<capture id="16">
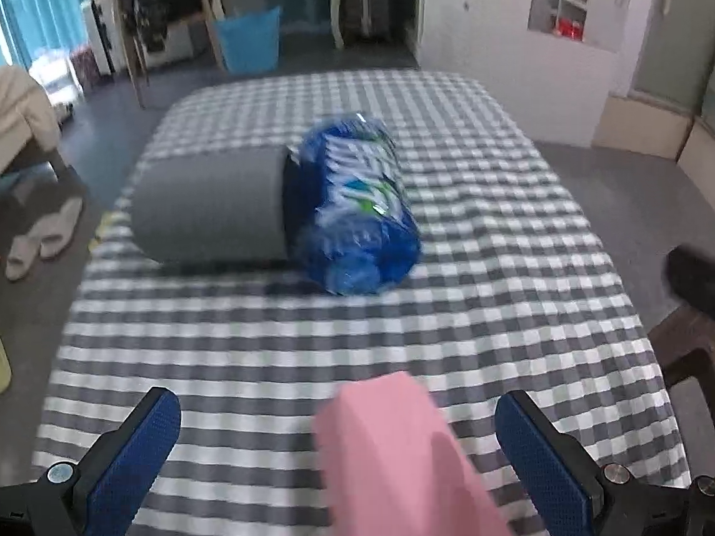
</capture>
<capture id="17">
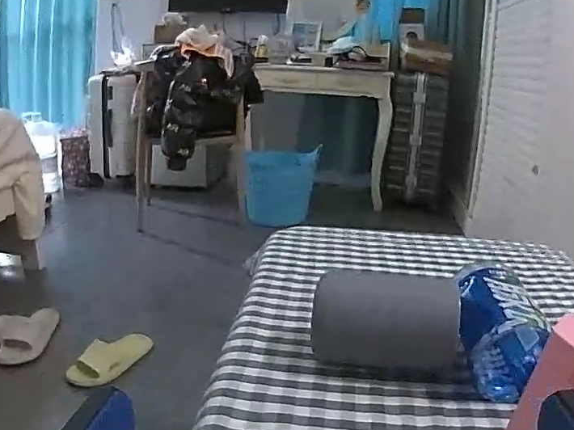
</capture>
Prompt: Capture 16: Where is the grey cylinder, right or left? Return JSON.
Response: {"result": "left"}

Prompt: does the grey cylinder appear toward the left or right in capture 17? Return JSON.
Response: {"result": "right"}

